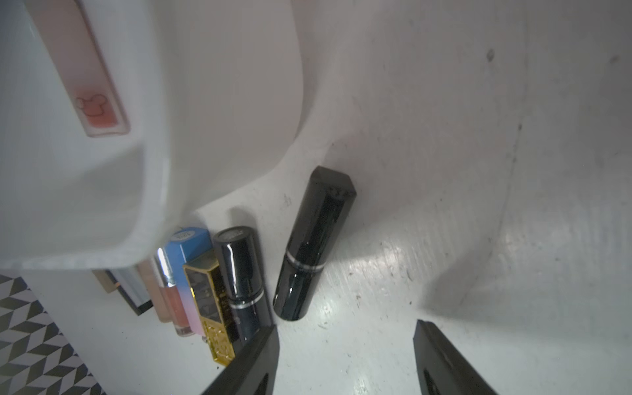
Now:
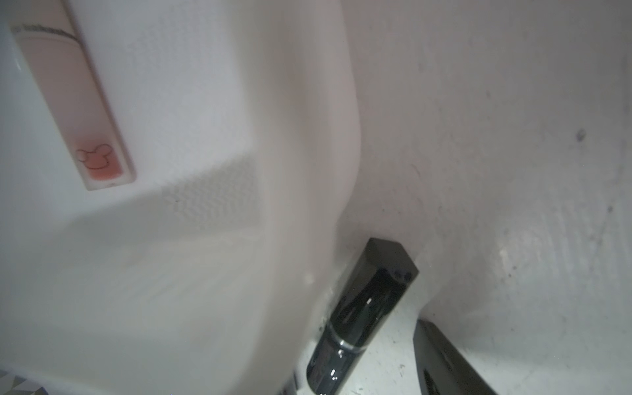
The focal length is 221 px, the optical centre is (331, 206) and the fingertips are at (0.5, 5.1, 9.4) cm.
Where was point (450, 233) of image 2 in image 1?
[388, 161]
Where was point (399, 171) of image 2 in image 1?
[343, 106]
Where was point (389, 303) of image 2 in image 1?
[333, 222]
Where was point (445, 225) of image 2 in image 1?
[384, 154]
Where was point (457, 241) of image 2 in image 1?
[395, 169]
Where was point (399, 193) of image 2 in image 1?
[345, 127]
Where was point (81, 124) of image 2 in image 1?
[79, 74]
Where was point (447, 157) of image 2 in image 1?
[382, 88]
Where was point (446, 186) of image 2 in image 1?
[383, 116]
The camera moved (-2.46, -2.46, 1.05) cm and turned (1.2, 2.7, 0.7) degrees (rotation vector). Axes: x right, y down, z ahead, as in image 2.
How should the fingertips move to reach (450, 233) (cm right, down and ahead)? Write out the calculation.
Match in image 1: (388, 161)
Lens distortion: small
With the camera's turn undone = (388, 161) rotated by (-1.2, -2.7, -0.7) degrees = (376, 166)
Parallax in x = 376 - 450 = -74 px
Pixels from centre = 376 - 331 = 45 px
Depth = (focal length × move right - pixels from centre × move ahead) / parallax = (221 × (-2.46) - 45 × 1.05) / (-74) = (-543.66 - 47.25) / (-74) = -590.91 / (-74) = 8.0 cm
Right of the camera = (x - centre x) × depth / focal length = (450 - 331) × 8.0 / 221 = 4.3 cm
Down from the camera = (y - centre y) × depth / focal length = (233 - 206) × 8.0 / 221 = 1.0 cm
From the fingertips = (right, down, depth) - fingertips = (4.3, 1.0, 8.0) - (0.5, 5.1, 9.4) = (3.8, -4.1, -1.4) cm
Is that point where the fingertips would close? no
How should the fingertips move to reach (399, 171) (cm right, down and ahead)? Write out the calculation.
Match in image 1: (343, 106)
Lens distortion: small
With the camera's turn undone = (343, 106) rotated by (-1.2, -2.7, -0.7) degrees = (331, 112)
Parallax in x = 331 - 399 = -68 px
Pixels from centre = 331 - 331 = 0 px
Depth = (focal length × move right - pixels from centre × move ahead) / parallax = (221 × (-2.46) - 0 × 1.05) / (-68) = (-543.66 - 0) / (-68) = -543.66 / (-68) = 8.0 cm
Right of the camera = (x - centre x) × depth / focal length = (399 - 331) × 8.0 / 221 = 2.5 cm
Down from the camera = (y - centre y) × depth / focal length = (171 - 206) × 8.0 / 221 = -1.3 cm
From the fingertips = (right, down, depth) - fingertips = (2.5, -1.3, 8.0) - (0.5, 5.1, 9.4) = (2.0, -6.4, -1.4) cm
Is that point where the fingertips would close? no
